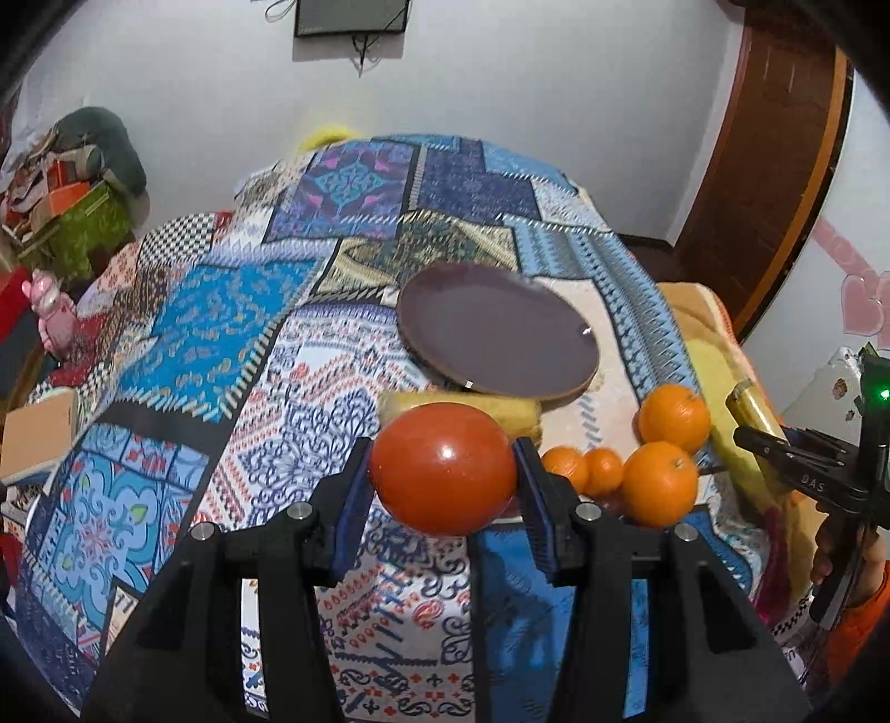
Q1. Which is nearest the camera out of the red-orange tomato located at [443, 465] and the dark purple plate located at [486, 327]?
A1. red-orange tomato

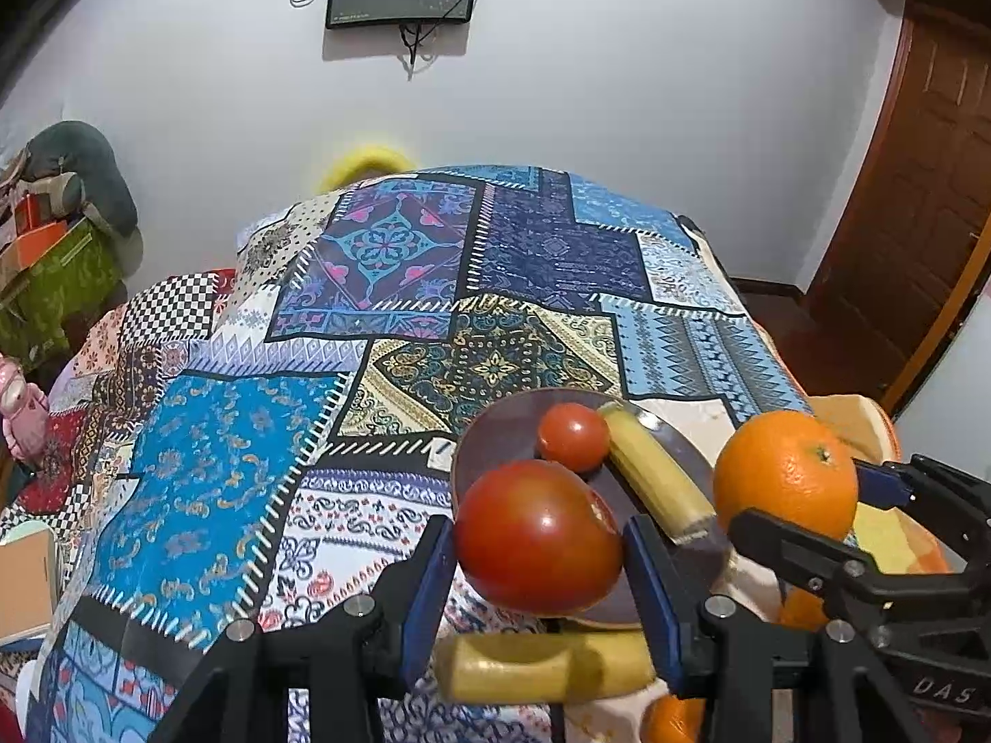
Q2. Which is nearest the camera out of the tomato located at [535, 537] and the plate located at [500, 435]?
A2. tomato

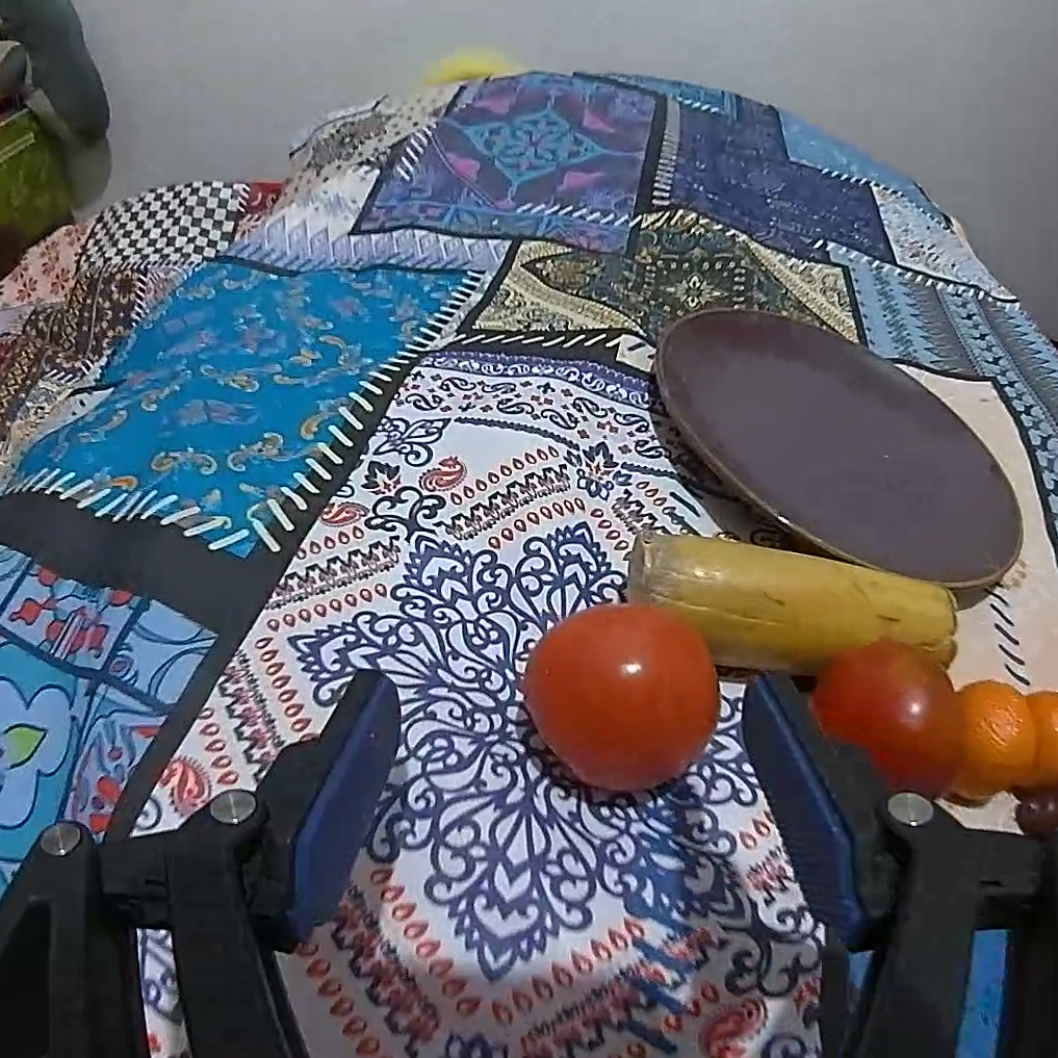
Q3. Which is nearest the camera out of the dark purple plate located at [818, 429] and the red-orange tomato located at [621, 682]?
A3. red-orange tomato

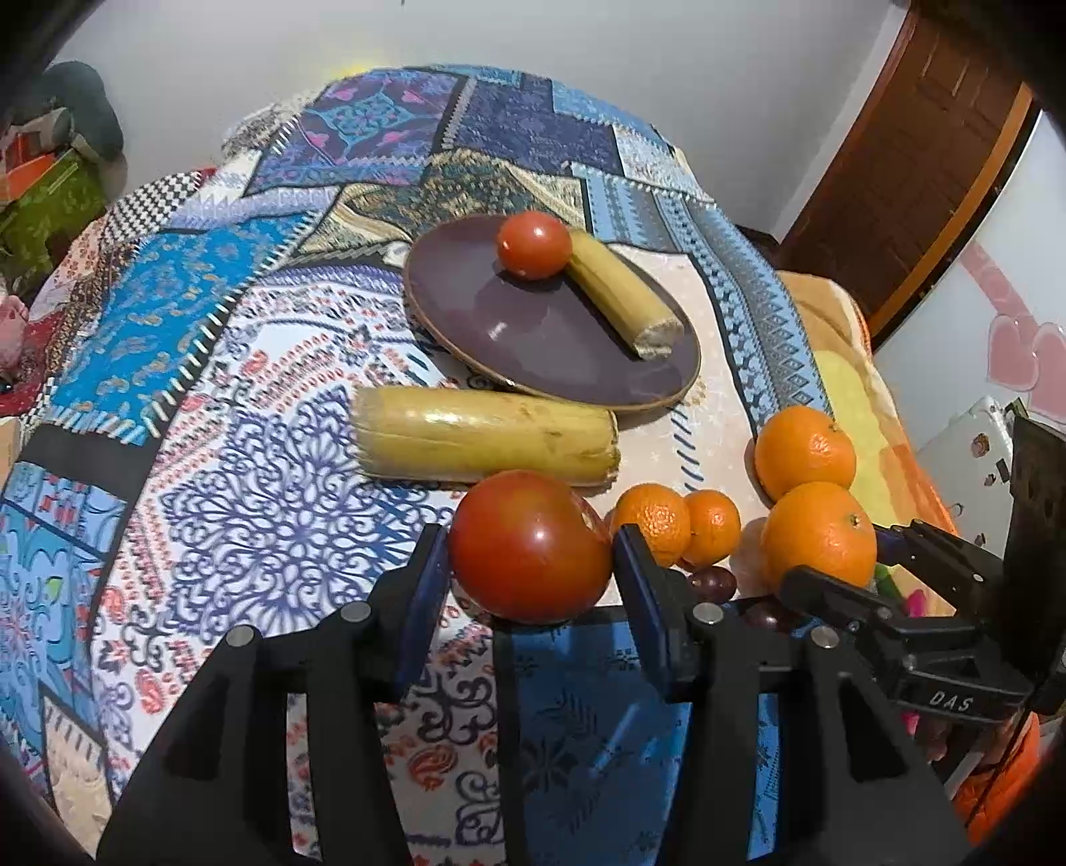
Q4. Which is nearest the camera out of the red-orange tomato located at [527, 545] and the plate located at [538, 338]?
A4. red-orange tomato

